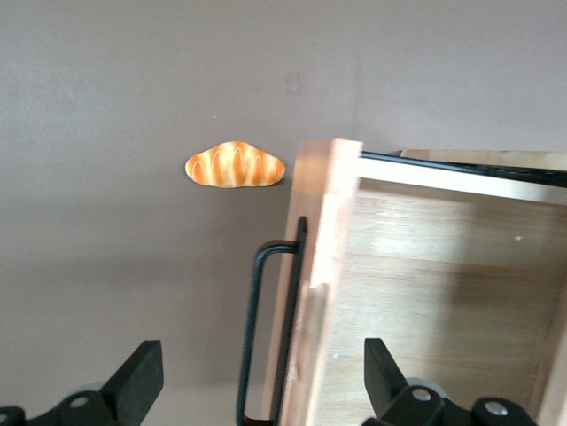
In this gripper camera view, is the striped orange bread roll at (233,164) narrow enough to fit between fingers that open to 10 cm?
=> Yes
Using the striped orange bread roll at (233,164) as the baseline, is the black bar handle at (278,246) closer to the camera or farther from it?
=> Closer
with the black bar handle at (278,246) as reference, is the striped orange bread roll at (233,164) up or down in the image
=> Up
